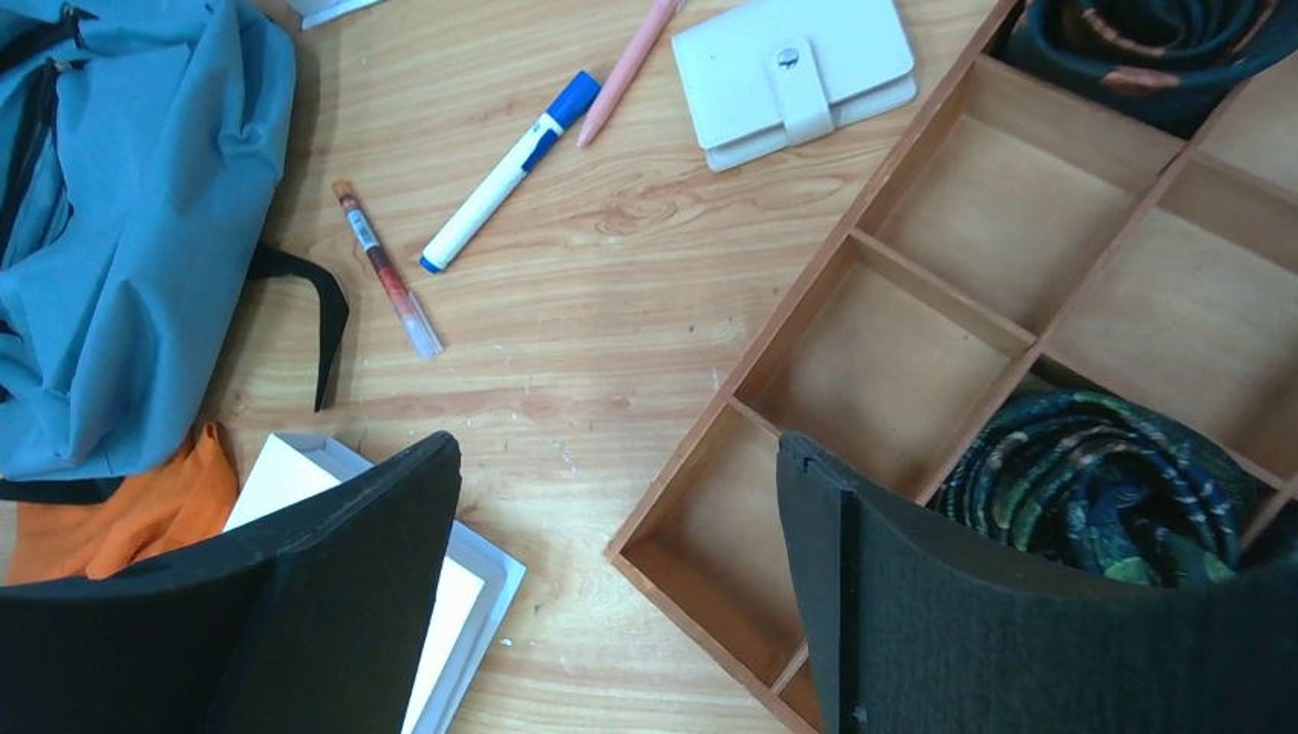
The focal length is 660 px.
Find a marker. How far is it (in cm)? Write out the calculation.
Pixel: (570, 106)
Edges: (425, 268), (593, 79)
Apparent span = sqrt((593 - 425)^2 + (268 - 79)^2) = 253 px
Actual span ≈ 14.3 cm
Depth = focal length * actual span / apparent span = 660 * 14.3 / 253 = 37.3 cm
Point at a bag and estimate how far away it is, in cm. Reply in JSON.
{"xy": [146, 83], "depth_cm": 42.6}
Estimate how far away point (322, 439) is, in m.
0.394
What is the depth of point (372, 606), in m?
0.102
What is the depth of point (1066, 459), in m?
0.216
